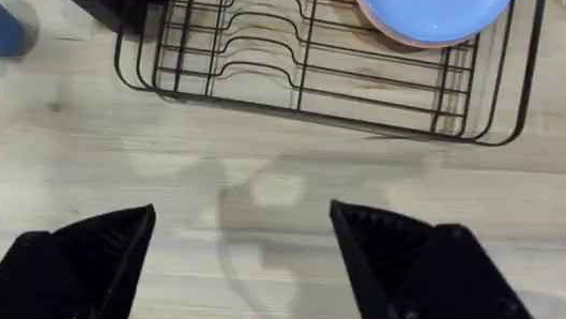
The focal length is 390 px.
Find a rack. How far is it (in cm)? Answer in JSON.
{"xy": [286, 41], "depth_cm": 47.3}
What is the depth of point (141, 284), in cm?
47.6
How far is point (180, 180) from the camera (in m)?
0.477
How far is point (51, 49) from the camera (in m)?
0.483
